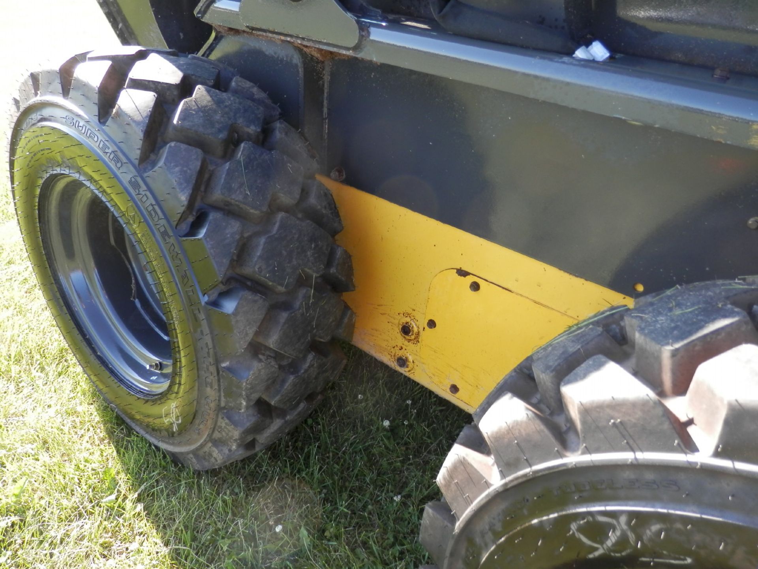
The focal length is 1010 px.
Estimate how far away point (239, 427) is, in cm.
159.2
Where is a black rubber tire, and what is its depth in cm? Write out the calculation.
Position in the image: (197, 238)
Edges: (103, 53), (291, 426)
Size in pixels = √((291 − 103)² + (426 − 53)²) = 418 px
Actual size ≈ 63.4 cm
Distance = focal length × actual size / size in pixels = 1010 × 63.4 / 418 = 153.2 cm
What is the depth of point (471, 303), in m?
1.564
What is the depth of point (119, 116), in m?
1.506
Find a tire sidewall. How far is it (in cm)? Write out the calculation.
Position in the image: (158, 237)
Edges: (43, 97), (198, 443)
Size in pixels = √((198 − 43)² + (443 − 97)²) = 379 px
Actual size ≈ 60.0 cm
Distance = focal length × actual size / size in pixels = 1010 × 60.0 / 379 = 159.9 cm
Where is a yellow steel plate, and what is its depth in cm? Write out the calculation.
Position in the image: (438, 293)
Edges: (338, 240), (552, 336)
Size in pixels = √((552 − 338)² + (336 − 240)²) = 235 px
Actual size ≈ 37.1 cm
Distance = focal length × actual size / size in pixels = 1010 × 37.1 / 235 = 159.5 cm
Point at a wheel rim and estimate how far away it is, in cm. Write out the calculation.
Position in the image: (106, 285)
Edges: (55, 176), (159, 394)
Size in pixels = √((159 − 55)² + (394 − 176)²) = 242 px
Actual size ≈ 45.1 cm
Distance = focal length × actual size / size in pixels = 1010 × 45.1 / 242 = 188.2 cm
